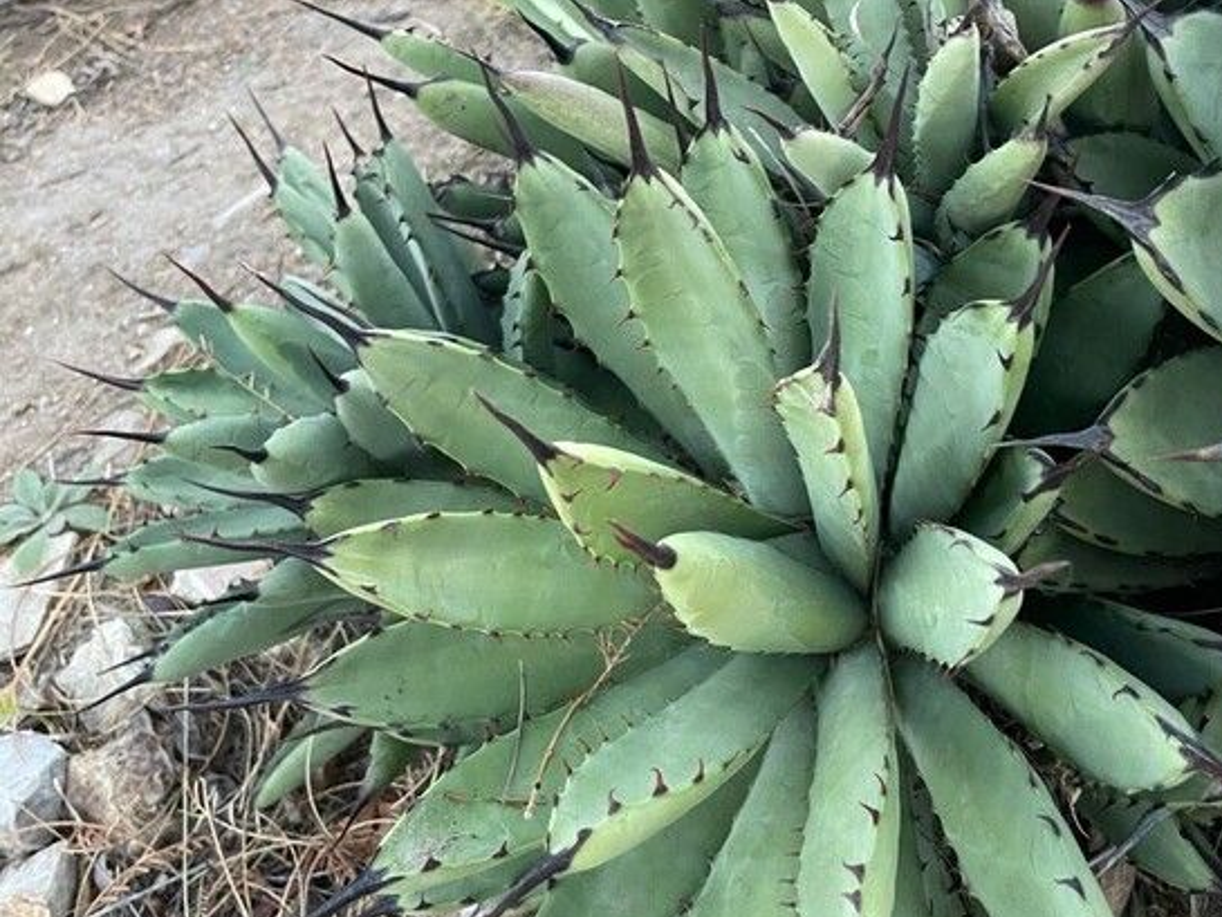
Who's closer to the camera, the agave leaf seen at (485, 572) or the small white rock seen at (122, 785)? the agave leaf
Does the spot at (1214, 135) fall at a range of less than 20 in from the camera? Return a boolean. false
Judging from the image, how far is the small white rock seen at (122, 785) from the agave leaf seen at (485, 572), in inches? about 14 in
Along the viewing direction, how far away is the spot at (1122, 341), in inches? about 38 in
Could you figure out which of the spot at (608, 310) and the spot at (137, 776) is farther away? the spot at (137, 776)
Can you measure the spot at (608, 310) to the spot at (1122, 341), in inches? about 8 in
